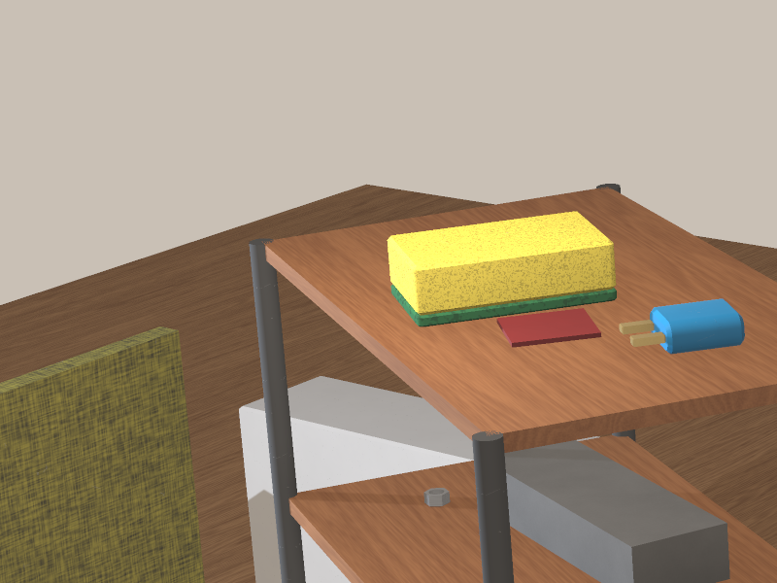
Q1. How much distance separates the camera from the charger seen at (689, 326) in meters?
A1. 1.47 m.

Q2. Estimate the camera's range to the block seen at (612, 518). I need it in meters.
A2. 1.62 m.

Q3. Checking: how far is the sponge seen at (501, 268) from my camera right now in meters?
A3. 1.56 m.

